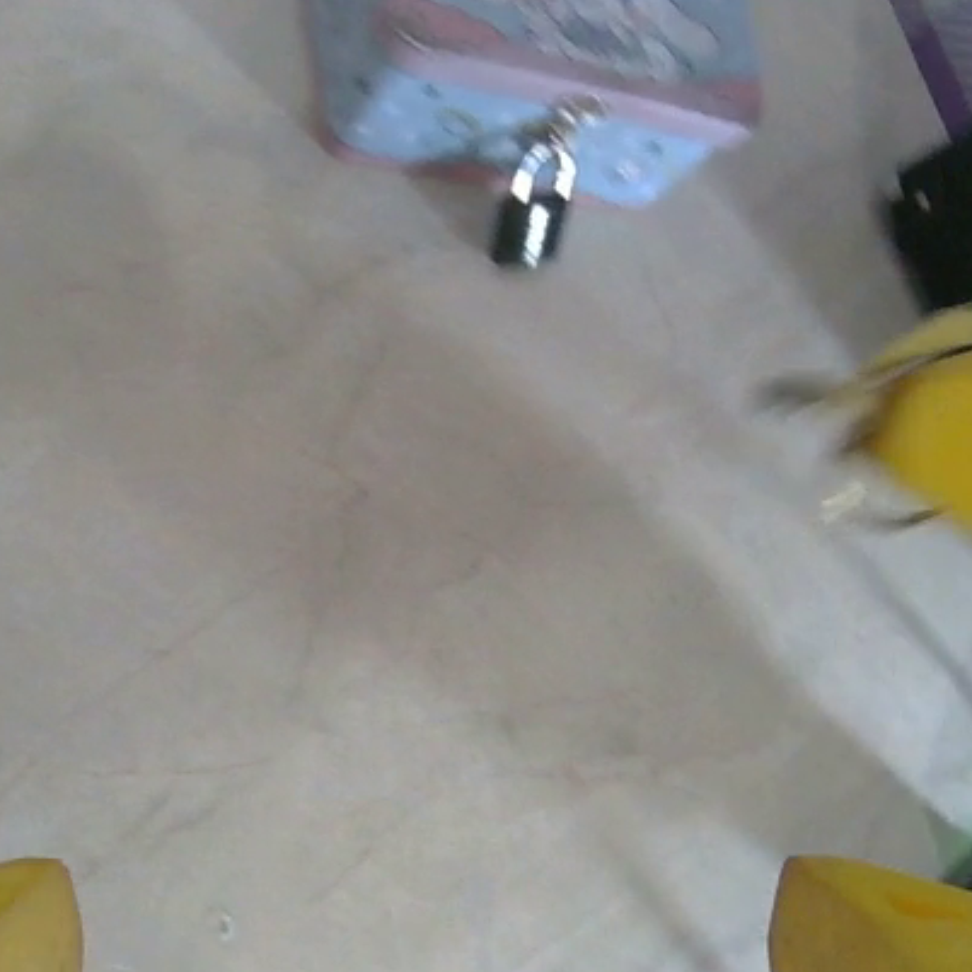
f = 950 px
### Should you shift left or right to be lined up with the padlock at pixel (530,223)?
Right.

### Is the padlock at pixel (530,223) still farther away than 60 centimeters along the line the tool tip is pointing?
No.

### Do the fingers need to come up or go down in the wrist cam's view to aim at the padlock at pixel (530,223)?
Up.

